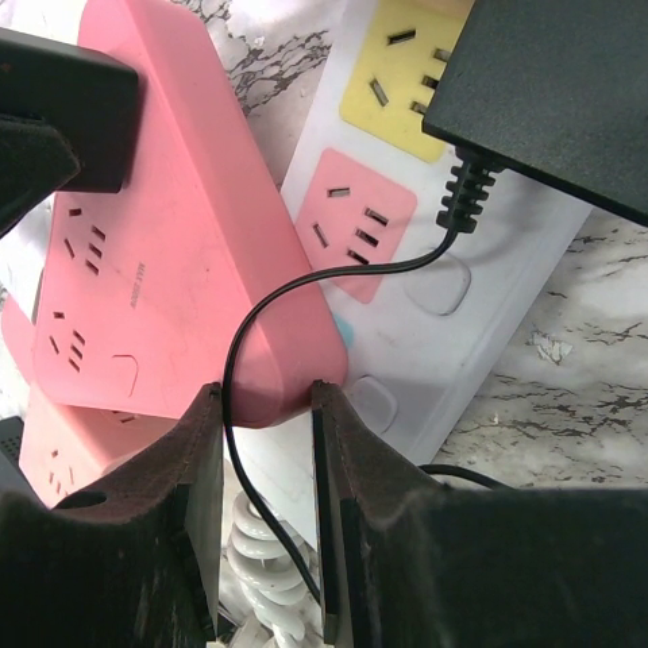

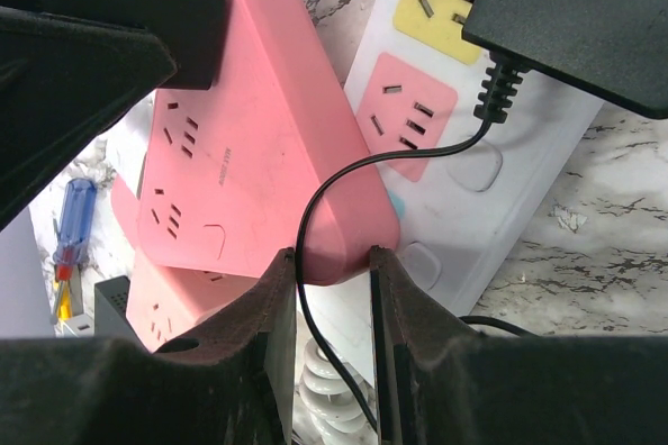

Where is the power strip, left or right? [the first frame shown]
Right

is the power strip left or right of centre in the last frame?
Right

